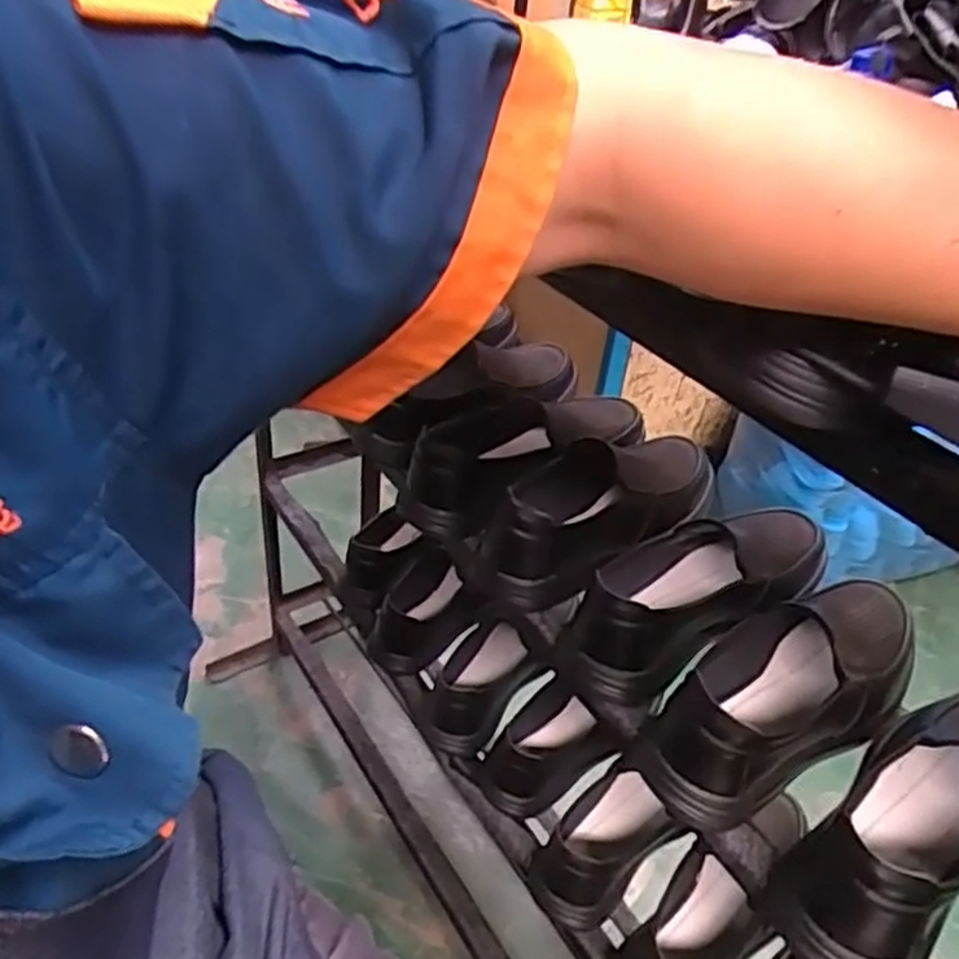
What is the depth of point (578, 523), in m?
0.659
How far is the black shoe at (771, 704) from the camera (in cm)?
56.7
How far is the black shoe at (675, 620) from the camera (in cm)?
63.6
